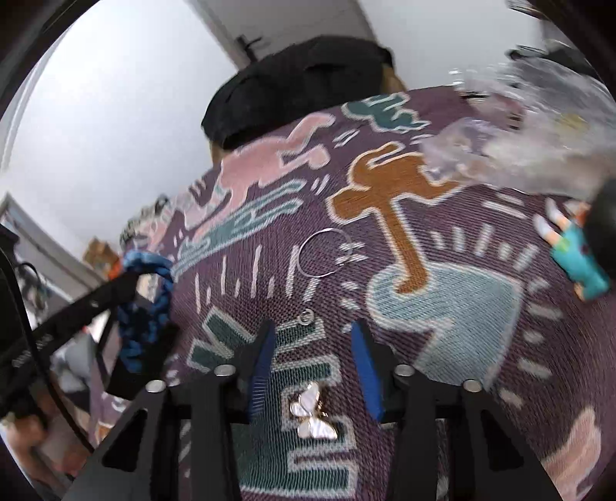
| distance the surface at (240,207) to the butterfly pendant located at (313,412) (millimetres) | 272 |
| measured depth of the butterfly pendant located at (313,412) (millimetres) | 130 |
| the surface at (189,150) observed depth (millimetres) | 1381 |
| the surface at (217,173) depth (millimetres) | 365 |
| lens-to-surface at (389,209) distance (millimetres) | 198 |
| lens-to-surface at (426,332) distance (millimetres) | 133 |
